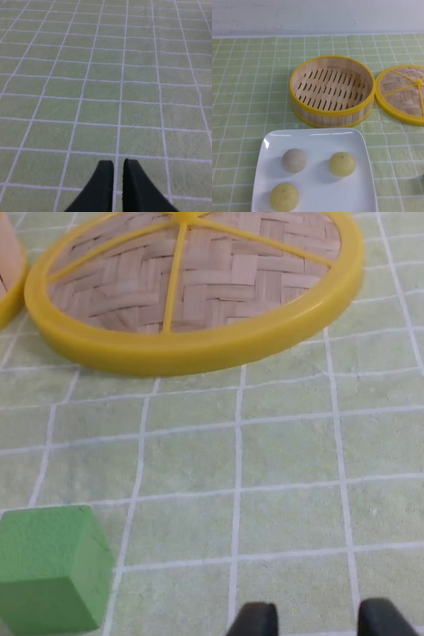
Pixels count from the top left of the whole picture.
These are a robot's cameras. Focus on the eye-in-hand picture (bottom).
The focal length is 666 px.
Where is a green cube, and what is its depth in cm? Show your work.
Location: (45, 570)
Endpoints: (41, 508), (50, 634)
Apparent size = sqrt((50 - 41)^2 + (634 - 508)^2) = 126 px
Physical size ≈ 4.8 cm
Distance from the camera = focal length * physical size / apparent size = 666 * 4.8 / 126 = 25.4 cm
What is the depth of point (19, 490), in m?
0.319
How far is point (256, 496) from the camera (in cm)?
30.0
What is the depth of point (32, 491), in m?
0.319
